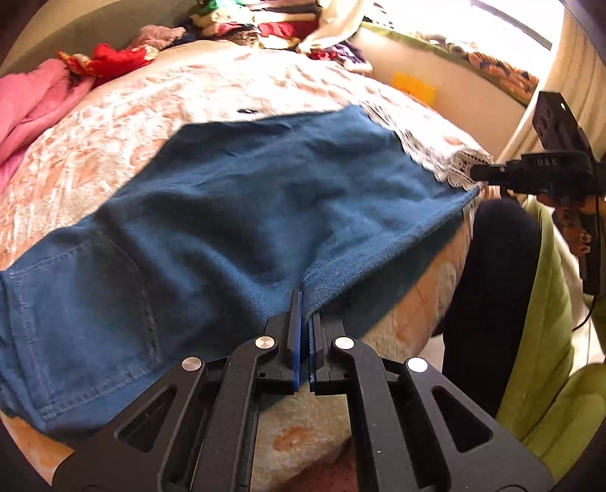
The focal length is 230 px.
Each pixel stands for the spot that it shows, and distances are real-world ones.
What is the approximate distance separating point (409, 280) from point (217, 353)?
0.132 m

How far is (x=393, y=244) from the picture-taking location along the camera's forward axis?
0.139m

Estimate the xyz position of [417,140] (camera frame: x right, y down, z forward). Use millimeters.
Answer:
(152, -135, 261)

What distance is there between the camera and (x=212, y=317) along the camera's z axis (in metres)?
0.112

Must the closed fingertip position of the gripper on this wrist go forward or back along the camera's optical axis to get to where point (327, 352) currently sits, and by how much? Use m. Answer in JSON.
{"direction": "back", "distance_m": 0.056}

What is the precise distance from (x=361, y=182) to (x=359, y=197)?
20mm

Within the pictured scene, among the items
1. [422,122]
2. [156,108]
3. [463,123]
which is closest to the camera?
[156,108]

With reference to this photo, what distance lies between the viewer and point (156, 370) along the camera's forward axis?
0.093 meters

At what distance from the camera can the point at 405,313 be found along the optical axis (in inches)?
5.57

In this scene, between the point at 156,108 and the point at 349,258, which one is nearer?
the point at 349,258

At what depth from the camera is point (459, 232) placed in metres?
0.187

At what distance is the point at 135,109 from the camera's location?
0.273 metres

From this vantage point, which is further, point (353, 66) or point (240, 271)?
point (353, 66)

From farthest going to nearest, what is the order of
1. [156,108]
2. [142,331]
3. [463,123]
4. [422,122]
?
[463,123] → [422,122] → [156,108] → [142,331]

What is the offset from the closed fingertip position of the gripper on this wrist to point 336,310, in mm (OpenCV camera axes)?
(20, 4, -2)

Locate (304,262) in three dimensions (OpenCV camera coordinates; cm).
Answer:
(0.1, 1.3, 14.5)

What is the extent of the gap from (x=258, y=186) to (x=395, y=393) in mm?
145

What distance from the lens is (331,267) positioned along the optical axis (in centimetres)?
13.5

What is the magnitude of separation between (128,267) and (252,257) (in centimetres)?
8.0

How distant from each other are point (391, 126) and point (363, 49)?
1704 millimetres

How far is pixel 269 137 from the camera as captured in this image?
19.7 centimetres

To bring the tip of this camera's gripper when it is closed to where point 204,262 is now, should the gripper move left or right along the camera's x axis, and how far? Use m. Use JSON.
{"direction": "left", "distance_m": 0.055}

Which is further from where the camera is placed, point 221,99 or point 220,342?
point 221,99

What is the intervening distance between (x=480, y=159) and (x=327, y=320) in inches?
9.75

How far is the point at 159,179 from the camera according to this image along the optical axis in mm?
156

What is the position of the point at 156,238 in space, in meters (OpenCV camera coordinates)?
(-0.091, -0.002, 0.125)

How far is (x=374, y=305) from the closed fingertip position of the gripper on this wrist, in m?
0.046
